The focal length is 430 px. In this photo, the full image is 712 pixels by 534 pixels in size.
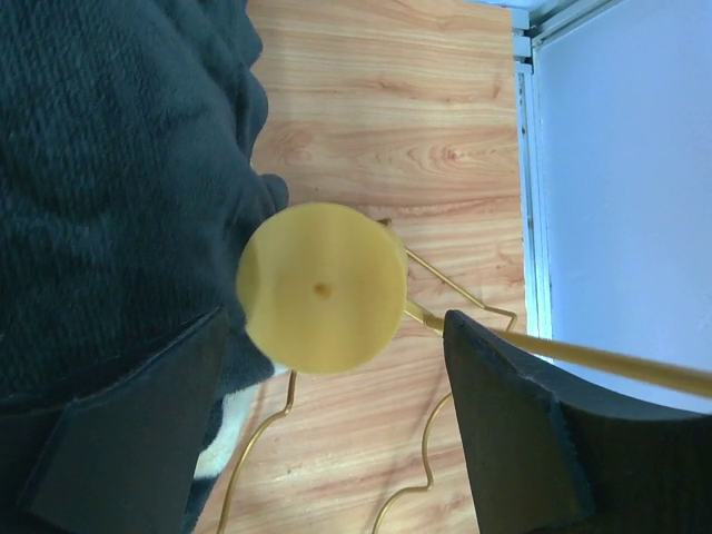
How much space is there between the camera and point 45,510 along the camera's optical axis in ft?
0.211

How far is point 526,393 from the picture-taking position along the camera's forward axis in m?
0.080

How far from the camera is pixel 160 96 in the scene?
145 mm

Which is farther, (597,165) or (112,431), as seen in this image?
(597,165)

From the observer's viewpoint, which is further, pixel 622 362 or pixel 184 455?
pixel 622 362

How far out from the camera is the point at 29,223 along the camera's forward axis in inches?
4.51

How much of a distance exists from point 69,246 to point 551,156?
20.47 inches

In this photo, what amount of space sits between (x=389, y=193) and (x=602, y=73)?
26.6cm

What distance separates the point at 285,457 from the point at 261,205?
9.96 inches

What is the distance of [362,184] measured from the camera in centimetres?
39.0

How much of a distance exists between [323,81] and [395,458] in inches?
13.80

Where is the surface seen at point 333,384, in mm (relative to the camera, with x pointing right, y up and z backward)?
(-17, -106, -383)

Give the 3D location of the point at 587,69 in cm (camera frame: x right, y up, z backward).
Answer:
(25.3, 21.0, -46.1)

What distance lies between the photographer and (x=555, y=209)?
0.516 meters

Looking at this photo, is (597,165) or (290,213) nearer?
(290,213)

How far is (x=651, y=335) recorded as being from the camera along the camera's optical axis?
0.423 meters

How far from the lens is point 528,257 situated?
49.1 centimetres

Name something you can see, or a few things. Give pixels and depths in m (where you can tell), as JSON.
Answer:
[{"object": "black pillow", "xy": [112, 167], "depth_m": 0.130}, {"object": "glass", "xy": [324, 287]}, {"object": "rack", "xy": [623, 368], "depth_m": 0.191}]
